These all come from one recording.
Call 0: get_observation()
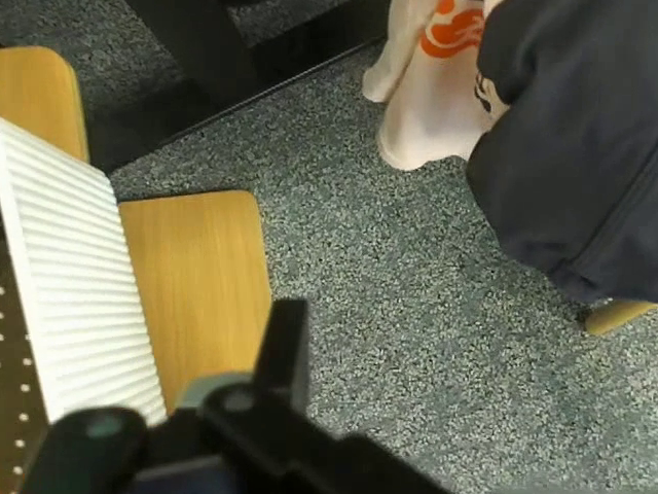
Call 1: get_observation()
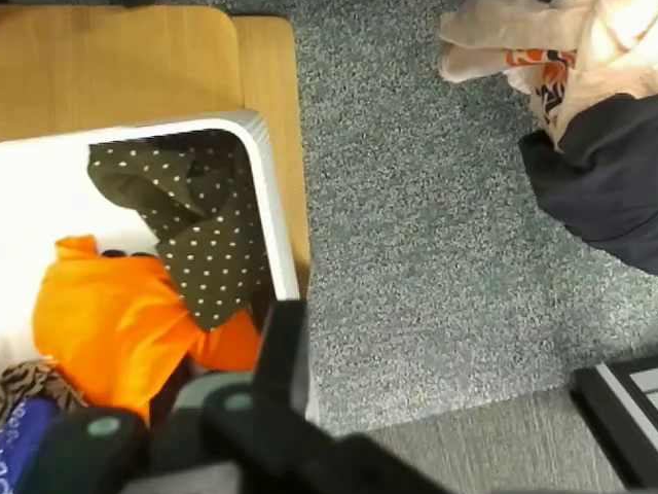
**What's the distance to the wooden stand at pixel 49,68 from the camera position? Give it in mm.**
Maybe 633 mm.

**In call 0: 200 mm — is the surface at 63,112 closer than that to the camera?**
nope

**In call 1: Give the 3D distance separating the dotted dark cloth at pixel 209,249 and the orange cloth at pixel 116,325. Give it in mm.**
roughly 110 mm

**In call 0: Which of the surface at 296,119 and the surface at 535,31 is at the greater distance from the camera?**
The surface at 296,119 is more distant.

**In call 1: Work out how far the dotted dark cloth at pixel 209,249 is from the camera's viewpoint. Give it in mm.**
590 mm, roughly.

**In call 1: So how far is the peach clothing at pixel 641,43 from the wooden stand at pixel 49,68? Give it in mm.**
It comes to 460 mm.

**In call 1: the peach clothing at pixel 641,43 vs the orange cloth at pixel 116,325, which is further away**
The orange cloth is deeper.

